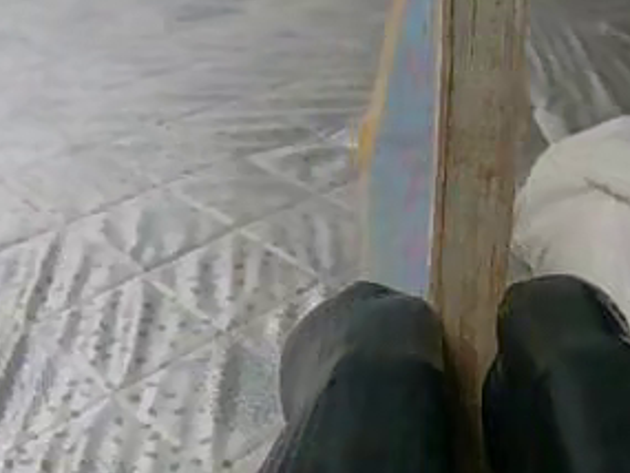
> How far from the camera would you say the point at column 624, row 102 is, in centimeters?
98.1
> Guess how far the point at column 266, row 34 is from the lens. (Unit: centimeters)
108.6
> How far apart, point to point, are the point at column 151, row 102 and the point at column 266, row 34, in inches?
8.5
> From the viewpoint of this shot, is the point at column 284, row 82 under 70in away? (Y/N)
Y.
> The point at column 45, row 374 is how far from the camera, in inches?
23.7
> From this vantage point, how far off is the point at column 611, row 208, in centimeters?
60.0
